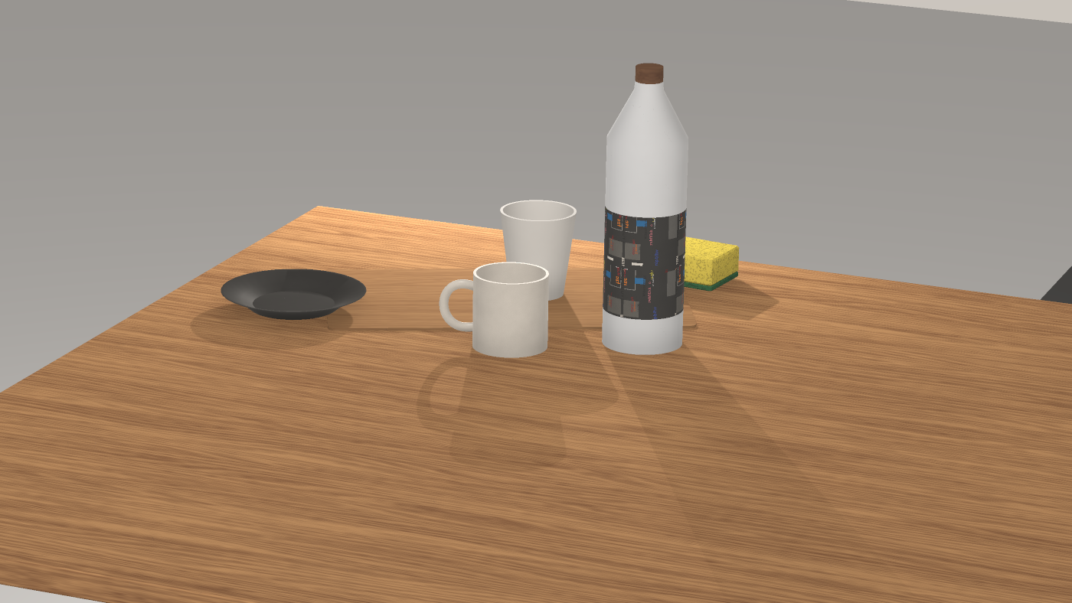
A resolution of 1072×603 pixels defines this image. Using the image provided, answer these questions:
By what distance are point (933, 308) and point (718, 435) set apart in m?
0.515

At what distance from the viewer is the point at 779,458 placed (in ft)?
12.280

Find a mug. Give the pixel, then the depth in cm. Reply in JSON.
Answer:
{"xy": [504, 309], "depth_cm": 401.9}

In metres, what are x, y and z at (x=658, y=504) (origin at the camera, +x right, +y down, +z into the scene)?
(0.119, 0.197, 3.612)

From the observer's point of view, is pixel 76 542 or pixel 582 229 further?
pixel 582 229

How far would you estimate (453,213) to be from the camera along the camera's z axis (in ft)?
22.995

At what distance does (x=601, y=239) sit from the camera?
6.862m

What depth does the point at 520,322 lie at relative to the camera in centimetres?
402.4

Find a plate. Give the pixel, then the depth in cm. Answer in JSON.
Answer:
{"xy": [293, 292], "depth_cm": 422.2}

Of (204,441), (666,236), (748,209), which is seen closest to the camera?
(204,441)

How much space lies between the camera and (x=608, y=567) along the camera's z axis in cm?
345.3

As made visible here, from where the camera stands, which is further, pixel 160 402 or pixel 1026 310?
pixel 1026 310

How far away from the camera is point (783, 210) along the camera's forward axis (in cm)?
706.2

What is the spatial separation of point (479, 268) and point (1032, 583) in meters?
0.868

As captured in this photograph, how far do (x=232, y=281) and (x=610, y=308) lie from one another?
0.450 metres

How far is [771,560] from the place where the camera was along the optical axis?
3.476m

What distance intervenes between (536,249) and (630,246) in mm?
202

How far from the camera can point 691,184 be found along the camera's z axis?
7230 mm

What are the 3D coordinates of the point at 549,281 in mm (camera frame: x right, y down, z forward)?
(15, -23, 4213)
